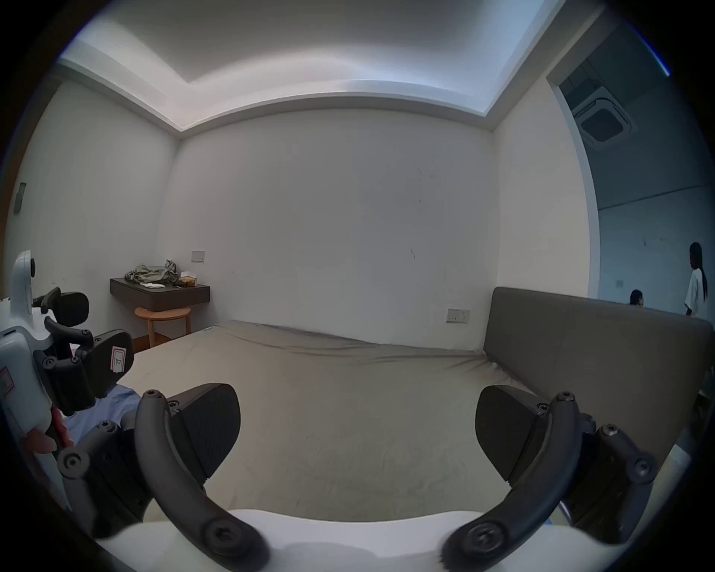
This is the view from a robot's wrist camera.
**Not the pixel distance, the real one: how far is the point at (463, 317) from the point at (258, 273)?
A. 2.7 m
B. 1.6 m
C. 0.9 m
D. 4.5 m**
B.

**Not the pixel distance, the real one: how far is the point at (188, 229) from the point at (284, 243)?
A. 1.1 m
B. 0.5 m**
A.

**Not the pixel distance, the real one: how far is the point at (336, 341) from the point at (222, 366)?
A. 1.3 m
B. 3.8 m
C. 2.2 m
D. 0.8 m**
D.

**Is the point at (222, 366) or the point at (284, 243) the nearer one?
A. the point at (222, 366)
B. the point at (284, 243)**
A.

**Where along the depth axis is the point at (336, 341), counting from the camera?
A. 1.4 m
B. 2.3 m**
A.

